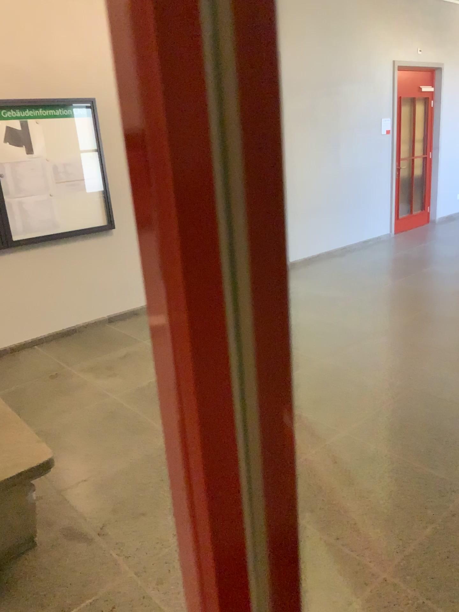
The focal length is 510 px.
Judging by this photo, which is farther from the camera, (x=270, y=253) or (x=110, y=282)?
(x=110, y=282)

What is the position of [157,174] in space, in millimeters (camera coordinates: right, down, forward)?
(-38, -66, 270)

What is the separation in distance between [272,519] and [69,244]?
4.46 meters

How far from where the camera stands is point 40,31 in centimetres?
407

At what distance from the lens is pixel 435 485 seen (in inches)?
87.9

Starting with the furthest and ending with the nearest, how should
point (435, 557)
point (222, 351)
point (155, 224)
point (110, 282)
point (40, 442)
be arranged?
point (110, 282) → point (40, 442) → point (435, 557) → point (155, 224) → point (222, 351)

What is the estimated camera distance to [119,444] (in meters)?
2.83

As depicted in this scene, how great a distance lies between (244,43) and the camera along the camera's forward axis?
23 cm

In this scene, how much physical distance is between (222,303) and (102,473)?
2.57 m

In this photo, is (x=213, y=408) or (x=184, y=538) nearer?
(x=213, y=408)

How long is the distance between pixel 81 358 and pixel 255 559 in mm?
3938

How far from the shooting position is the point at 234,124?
23cm

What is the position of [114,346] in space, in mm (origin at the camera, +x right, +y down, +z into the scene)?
(-951, 396, 4254)

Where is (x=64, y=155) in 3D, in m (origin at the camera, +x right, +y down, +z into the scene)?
(-1.40, -1.23, 4.34)

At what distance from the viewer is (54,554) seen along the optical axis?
6.84 feet

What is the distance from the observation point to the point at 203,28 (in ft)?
0.72

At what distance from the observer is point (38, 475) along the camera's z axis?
2.00m

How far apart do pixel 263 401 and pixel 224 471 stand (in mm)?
43

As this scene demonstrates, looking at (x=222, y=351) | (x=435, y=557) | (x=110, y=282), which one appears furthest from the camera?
(x=110, y=282)

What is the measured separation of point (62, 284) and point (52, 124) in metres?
1.36

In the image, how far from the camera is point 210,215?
0.22m

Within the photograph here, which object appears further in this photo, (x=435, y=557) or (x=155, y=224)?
(x=435, y=557)

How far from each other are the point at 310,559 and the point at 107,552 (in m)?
0.82
